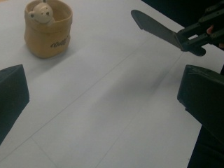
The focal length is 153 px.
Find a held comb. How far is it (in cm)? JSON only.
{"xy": [154, 28], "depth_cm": 21.5}
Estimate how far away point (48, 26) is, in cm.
23.2
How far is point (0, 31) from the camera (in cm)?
30.4
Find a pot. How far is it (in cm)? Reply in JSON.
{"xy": [48, 29], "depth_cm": 23.9}
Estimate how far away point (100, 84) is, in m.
0.29
